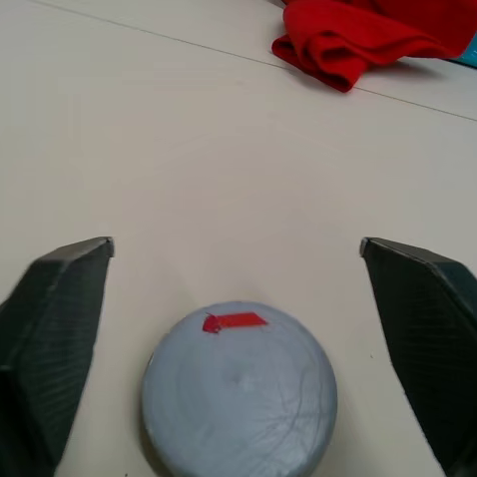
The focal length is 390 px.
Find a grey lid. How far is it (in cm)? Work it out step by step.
Location: (241, 386)
Edges: (142, 389), (336, 389)
Apparent size = 336 - 142 = 194 px
True size ≈ 4.7 cm
Depth = focal length * true size / apparent size = 390 * 4.7 / 194 = 9.4 cm
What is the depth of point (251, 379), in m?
0.090
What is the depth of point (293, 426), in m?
0.086
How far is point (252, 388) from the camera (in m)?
0.089
